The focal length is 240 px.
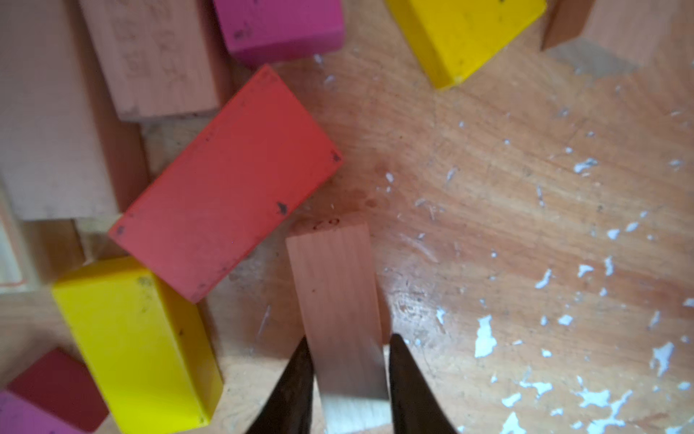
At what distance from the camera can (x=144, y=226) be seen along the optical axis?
66 mm

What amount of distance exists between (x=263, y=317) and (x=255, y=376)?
0.085ft

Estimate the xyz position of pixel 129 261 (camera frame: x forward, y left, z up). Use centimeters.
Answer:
(7.6, 7.0, -1.5)

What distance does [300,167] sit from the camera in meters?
0.07

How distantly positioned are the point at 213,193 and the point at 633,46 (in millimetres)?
123

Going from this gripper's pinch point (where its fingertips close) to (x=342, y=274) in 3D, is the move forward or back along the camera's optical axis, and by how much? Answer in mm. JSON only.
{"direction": "back", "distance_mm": 20}

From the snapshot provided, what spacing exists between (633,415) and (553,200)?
0.13 m

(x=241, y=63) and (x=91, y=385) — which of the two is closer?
(x=241, y=63)

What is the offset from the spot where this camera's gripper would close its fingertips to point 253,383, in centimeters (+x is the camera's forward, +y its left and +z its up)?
(0.3, 4.0, -1.6)

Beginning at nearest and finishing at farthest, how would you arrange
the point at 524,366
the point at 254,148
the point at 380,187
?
the point at 254,148, the point at 380,187, the point at 524,366

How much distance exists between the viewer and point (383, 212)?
8.6 centimetres

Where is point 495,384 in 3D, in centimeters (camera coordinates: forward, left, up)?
(11.1, -6.6, -7.5)

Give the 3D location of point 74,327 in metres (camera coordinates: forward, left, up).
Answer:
(0.072, 0.082, -0.033)

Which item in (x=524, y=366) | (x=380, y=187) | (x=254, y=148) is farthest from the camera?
(x=524, y=366)

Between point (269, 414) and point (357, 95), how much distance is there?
0.283 ft

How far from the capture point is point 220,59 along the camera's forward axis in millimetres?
64

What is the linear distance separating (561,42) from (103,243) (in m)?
0.15

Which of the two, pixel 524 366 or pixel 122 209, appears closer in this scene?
pixel 122 209

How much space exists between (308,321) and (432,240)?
0.05 m

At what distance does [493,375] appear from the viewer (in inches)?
4.32

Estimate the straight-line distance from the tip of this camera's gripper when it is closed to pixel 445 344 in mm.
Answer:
41

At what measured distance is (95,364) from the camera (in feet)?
0.25

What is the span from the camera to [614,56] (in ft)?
0.23

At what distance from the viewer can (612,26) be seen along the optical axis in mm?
67

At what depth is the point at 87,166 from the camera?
2.40 inches

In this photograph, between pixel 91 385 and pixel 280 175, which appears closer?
pixel 280 175

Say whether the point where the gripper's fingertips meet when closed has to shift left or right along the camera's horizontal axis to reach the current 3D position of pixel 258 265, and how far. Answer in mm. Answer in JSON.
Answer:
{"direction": "left", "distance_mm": 33}
